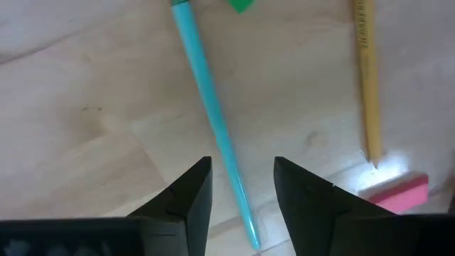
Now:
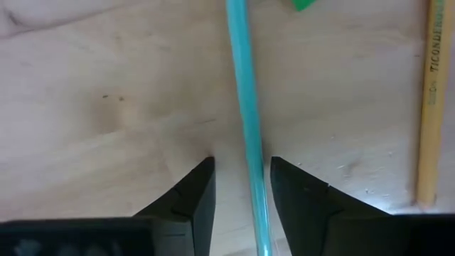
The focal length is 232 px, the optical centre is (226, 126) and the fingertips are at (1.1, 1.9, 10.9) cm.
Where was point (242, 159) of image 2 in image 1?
[214, 147]
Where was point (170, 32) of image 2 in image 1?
[132, 45]
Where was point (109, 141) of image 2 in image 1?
[95, 145]
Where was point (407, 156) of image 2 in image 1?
[356, 121]
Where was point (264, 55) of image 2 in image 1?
[217, 54]
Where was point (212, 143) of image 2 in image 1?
[184, 135]
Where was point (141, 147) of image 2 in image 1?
[124, 147]
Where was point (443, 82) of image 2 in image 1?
[374, 56]
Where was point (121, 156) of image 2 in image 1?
[109, 157]
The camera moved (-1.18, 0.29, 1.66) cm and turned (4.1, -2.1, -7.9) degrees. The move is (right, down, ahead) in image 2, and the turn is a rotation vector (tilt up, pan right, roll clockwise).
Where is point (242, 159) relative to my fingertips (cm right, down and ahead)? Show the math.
Same point in image 1: (214, 147)
Lens distortion: small
Without the rotation = (214, 147) rotated by (-4.1, 2.1, 7.9) degrees = (218, 162)
Disparity in x = 218 - 242 = -24 px
Pixels from centre = 218 - 226 = -8 px
Depth = (focal length * move right - pixels from centre * move ahead) / disparity = (232 * (-1.18) - (-8) * 1.66) / (-24) = (-273.76 - (-13.28)) / (-24) = -260.48 / (-24) = 10.9 cm
Right of the camera = (x - centre x) * depth / focal length = (242 - 226) * 10.9 / 232 = 0.8 cm
Down from the camera = (y - centre y) * depth / focal length = (159 - 126) * 10.9 / 232 = 1.6 cm
Offset = (right, down, depth) - fingertips = (0.8, 1.6, 10.9) - (1.1, 1.9, 10.9) = (-0.3, -0.3, 0.0) cm
Would closing now pinch that exact spot? yes
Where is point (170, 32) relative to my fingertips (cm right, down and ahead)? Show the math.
Same point in image 1: (132, 45)
Lens distortion: small
Without the rotation = (132, 45) rotated by (-4.1, 2.1, 7.9) degrees = (154, 53)
Disparity in y = 53 - 32 = 21 px
Pixels from centre = 53 - 126 = -73 px
Depth = (focal length * move down - pixels from centre * move ahead) / disparity = (232 * 0.29 - (-73) * 1.66) / 21 = (67.28 - (-121.18)) / 21 = 188.46 / 21 = 9.0 cm
Right of the camera = (x - centre x) * depth / focal length = (170 - 226) * 9.0 / 232 = -2.2 cm
Down from the camera = (y - centre y) * depth / focal length = (32 - 126) * 9.0 / 232 = -3.6 cm
Offset = (right, down, depth) - fingertips = (-2.2, -3.6, 9.0) - (1.1, 1.9, 10.9) = (-3.3, -5.5, -1.9) cm
Would closing now pinch that exact spot? no
